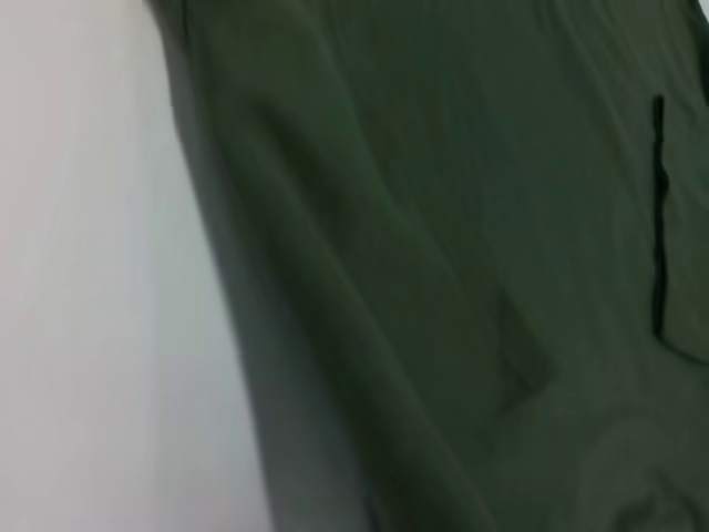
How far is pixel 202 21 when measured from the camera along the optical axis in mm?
211

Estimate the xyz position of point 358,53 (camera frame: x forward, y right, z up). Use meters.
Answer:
(0.264, 0.004, 0.085)

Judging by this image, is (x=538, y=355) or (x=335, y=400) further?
(x=538, y=355)

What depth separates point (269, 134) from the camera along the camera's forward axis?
216mm

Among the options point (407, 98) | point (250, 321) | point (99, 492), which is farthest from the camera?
point (407, 98)

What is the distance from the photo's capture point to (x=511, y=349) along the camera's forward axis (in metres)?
0.28

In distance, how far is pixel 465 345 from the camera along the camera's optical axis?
0.27 meters

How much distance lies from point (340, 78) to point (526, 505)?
179 millimetres

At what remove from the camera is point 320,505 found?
20.6 cm

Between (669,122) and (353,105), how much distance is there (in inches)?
11.95

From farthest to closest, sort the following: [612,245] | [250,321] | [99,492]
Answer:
[612,245] > [250,321] > [99,492]

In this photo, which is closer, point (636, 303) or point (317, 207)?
point (317, 207)

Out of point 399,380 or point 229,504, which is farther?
point 399,380

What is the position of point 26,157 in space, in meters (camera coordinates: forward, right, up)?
(0.173, -0.081, 0.029)

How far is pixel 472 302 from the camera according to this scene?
275mm

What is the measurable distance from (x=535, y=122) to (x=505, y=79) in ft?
0.09

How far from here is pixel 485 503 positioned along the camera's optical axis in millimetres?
253

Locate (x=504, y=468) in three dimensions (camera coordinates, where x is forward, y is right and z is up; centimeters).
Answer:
(26.5, 6.1, -7.7)

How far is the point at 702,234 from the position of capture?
17.77 inches

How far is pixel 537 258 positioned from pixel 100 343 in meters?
0.21

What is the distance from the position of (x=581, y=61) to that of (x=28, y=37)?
1.028 feet

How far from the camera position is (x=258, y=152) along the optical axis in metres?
0.21

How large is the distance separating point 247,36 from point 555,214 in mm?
185
